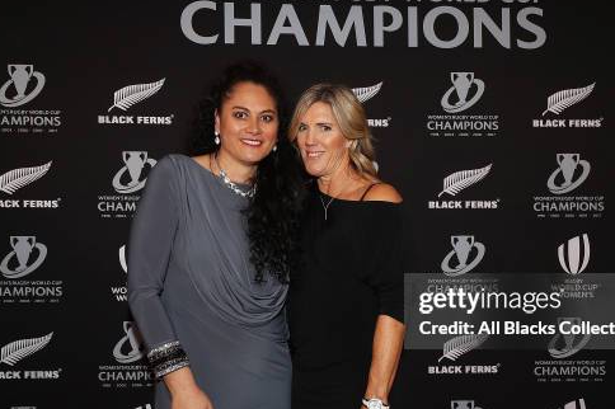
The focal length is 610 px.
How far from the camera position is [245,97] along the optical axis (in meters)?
1.88

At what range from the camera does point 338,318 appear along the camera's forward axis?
184cm

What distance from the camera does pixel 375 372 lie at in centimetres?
179

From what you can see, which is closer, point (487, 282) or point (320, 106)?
point (320, 106)

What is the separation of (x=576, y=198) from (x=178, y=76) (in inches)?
89.4

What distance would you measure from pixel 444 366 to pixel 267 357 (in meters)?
1.77

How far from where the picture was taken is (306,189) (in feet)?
6.81

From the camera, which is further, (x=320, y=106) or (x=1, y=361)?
(x=1, y=361)

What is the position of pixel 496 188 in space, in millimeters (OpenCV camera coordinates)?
(1038, -87, 3318)

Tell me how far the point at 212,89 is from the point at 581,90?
2.31 metres

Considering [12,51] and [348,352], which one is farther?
[12,51]

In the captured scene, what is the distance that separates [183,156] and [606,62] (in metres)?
2.64

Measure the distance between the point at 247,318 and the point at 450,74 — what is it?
6.94ft

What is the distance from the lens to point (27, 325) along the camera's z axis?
325 cm

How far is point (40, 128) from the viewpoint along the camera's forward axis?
3.30 m

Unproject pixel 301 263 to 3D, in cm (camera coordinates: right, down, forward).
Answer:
(-2, 18, 187)

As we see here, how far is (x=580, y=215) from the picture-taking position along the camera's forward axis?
333 cm

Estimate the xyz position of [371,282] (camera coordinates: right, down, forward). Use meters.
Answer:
(0.19, 0.24, 1.83)

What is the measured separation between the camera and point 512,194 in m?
3.32

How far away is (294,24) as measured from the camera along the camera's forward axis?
10.9ft

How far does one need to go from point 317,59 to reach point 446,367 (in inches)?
71.8
